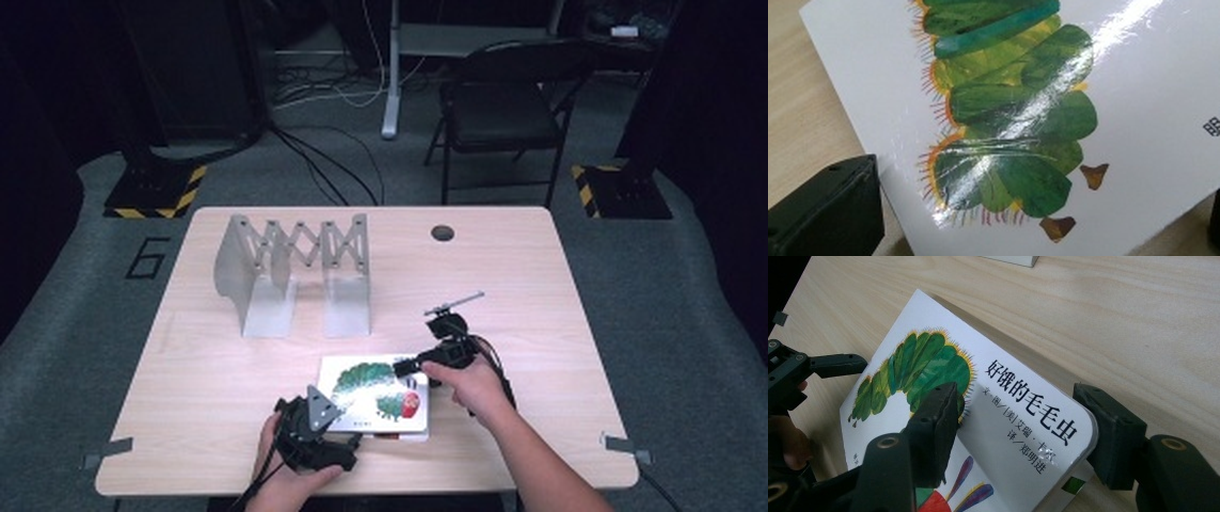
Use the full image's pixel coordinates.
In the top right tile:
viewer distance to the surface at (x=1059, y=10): 94 millimetres
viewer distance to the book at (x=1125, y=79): 82 millimetres
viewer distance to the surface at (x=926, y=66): 100 millimetres
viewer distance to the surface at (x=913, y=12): 109 millimetres
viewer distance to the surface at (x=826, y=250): 67 millimetres
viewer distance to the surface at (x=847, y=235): 74 millimetres
